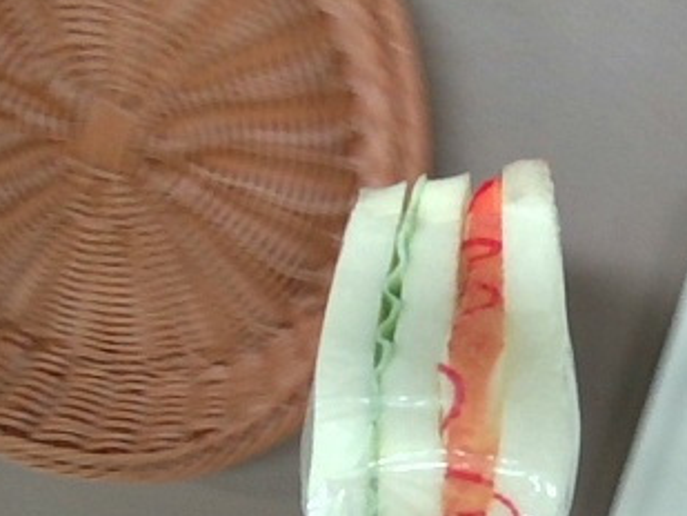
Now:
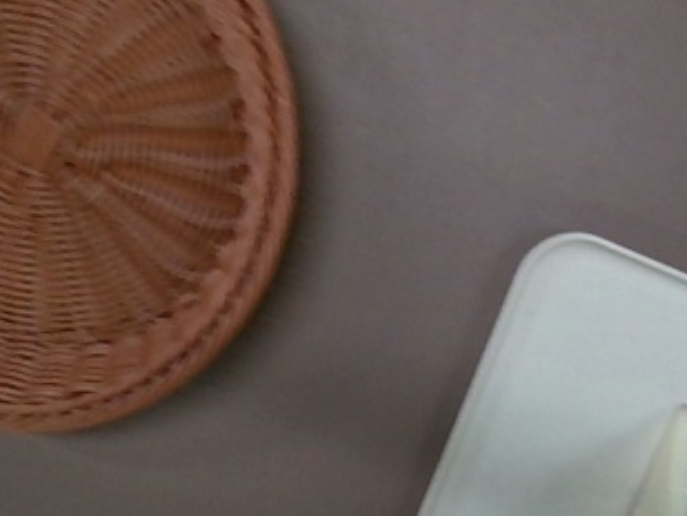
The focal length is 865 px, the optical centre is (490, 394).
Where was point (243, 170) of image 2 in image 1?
[355, 139]
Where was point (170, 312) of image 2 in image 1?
[290, 322]
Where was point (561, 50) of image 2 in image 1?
out of view
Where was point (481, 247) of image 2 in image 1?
[655, 197]
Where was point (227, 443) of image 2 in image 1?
hidden
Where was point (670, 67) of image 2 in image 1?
out of view
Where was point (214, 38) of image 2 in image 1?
out of view
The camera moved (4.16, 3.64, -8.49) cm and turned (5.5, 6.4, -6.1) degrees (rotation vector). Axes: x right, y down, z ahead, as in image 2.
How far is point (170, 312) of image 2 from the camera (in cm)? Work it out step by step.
Same point in image 1: (290, 322)
Lens distortion: small
Without the rotation = (290, 322) rotated by (-5.5, -6.4, 6.1) degrees = (191, 377)
Parallax in y = 377 - 312 = 65 px
Pixels from centre = 377 - 394 = -17 px
Depth = (focal length * move down - pixels from centre * move ahead) / parallax = (865 * 3.64 - (-17) * (-8.49)) / 65 = (3148.6 - 144.33) / 65 = 3004.27 / 65 = 46.2 cm
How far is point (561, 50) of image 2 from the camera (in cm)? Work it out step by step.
Same point in image 1: out of view, so can't triangulate
Estimated depth ≈ 45.4 cm
